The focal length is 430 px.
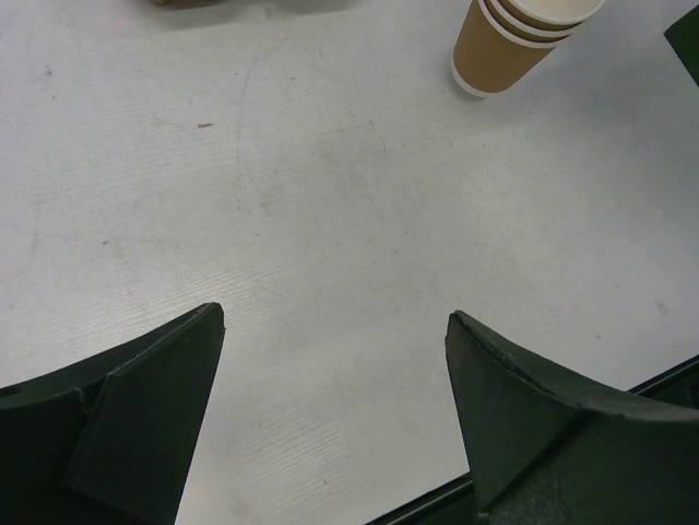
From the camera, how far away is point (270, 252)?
350mm

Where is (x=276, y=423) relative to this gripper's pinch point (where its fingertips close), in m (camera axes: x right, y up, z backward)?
(-0.049, -0.102, -0.178)

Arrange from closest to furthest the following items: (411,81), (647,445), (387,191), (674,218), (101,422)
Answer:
(647,445)
(101,422)
(387,191)
(411,81)
(674,218)

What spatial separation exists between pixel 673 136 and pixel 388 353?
41.8 centimetres

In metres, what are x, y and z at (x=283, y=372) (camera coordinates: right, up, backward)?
(-0.050, -0.082, -0.335)

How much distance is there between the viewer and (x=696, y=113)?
0.494 meters

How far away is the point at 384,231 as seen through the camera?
1.237 feet

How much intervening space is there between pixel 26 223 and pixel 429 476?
365 millimetres

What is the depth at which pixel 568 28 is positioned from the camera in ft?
0.989

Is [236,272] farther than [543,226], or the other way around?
[543,226]

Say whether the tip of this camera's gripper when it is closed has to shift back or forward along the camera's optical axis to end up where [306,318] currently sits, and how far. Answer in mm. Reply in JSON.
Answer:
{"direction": "forward", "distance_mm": 198}

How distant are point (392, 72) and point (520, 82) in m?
0.141

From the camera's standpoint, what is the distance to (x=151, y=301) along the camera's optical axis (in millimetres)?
322

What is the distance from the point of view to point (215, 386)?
1.057 feet

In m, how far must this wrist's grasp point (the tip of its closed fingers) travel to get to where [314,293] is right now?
0.204

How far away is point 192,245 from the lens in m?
0.337

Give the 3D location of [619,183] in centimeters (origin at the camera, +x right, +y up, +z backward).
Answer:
(28.8, 8.9, -44.9)

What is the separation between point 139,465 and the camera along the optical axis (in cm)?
9.2

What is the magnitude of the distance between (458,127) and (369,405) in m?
0.271

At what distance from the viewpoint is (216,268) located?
1.110 ft

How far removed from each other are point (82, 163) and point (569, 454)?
37.2 centimetres

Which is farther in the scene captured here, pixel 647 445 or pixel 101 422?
pixel 101 422

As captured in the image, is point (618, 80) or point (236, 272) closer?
point (236, 272)

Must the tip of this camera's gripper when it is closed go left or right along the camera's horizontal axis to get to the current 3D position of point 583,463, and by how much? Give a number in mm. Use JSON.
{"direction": "right", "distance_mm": 39}

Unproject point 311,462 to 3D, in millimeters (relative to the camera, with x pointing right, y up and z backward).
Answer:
(-27, -149, -328)

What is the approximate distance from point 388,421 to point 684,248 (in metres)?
0.372

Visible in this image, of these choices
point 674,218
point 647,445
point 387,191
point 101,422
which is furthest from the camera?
point 674,218
